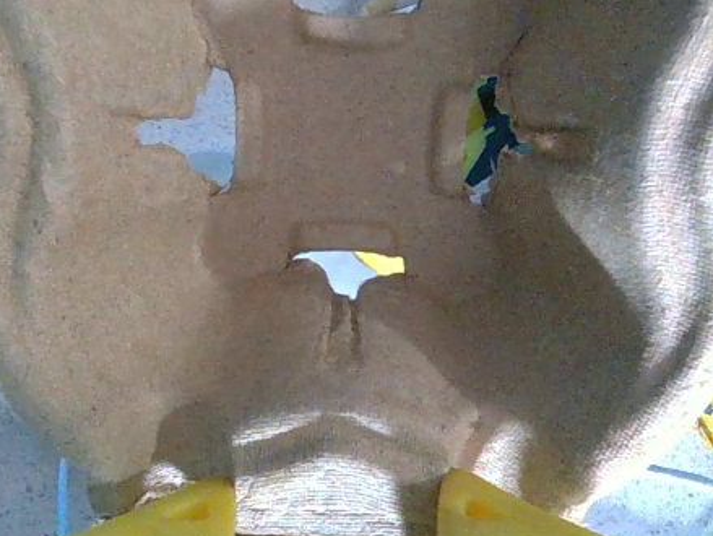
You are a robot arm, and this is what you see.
What is the distance between the camera and the point at [671, 231]?
1: 0.050 metres
2: 0.192 metres
3: 0.123 metres
4: 0.079 metres
4: 0.079 metres
Tell me the distance from the viewpoint to the point at [369, 304].
1: 0.109 metres
2: 0.075 metres
1: 0.109 metres
I need the actual distance from the point at [247, 309] to the point at [531, 520], not the on-screen one.
1: 0.030 metres
2: 0.111 metres
3: 0.057 metres
3: 0.057 metres
Pick the farther one: the point at [276, 432] or the point at [247, 309].
1: the point at [276, 432]
2: the point at [247, 309]
2: the point at [247, 309]
